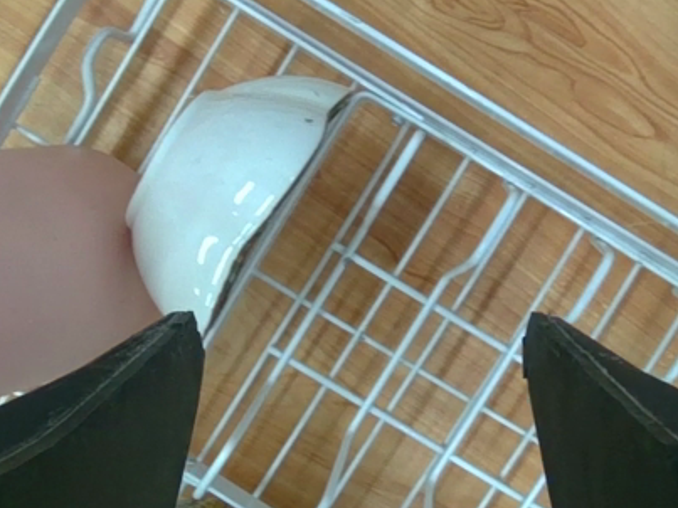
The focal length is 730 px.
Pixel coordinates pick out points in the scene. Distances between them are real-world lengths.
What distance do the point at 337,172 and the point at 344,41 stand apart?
0.192 ft

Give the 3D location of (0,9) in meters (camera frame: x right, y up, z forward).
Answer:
(-0.150, 0.109, 0.325)

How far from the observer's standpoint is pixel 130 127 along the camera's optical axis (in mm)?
328

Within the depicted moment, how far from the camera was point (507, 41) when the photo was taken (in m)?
0.320

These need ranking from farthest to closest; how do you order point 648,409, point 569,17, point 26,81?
point 569,17 → point 26,81 → point 648,409

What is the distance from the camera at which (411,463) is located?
1.075ft

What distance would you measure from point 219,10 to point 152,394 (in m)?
0.249

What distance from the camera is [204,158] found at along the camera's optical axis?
0.207m

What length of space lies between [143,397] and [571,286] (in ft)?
0.842

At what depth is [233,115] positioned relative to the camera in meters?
0.211

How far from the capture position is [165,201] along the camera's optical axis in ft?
0.693

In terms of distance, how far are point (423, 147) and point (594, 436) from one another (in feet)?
0.784

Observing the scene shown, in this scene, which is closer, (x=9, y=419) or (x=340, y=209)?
(x=9, y=419)

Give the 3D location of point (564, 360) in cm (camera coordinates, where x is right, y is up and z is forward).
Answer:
(3.6, -1.7, 11.3)

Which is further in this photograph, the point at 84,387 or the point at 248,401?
the point at 248,401

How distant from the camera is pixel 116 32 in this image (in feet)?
0.999

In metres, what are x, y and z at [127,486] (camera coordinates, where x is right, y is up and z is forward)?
(-0.029, -0.032, 0.100)

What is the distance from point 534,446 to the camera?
1.060 feet

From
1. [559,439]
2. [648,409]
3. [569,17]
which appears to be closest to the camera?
[648,409]

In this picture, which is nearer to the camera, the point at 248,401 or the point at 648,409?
the point at 648,409

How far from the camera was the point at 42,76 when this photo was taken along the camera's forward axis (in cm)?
32.7

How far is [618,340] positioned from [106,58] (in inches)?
10.41

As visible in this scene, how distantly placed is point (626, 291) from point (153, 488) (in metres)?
0.267
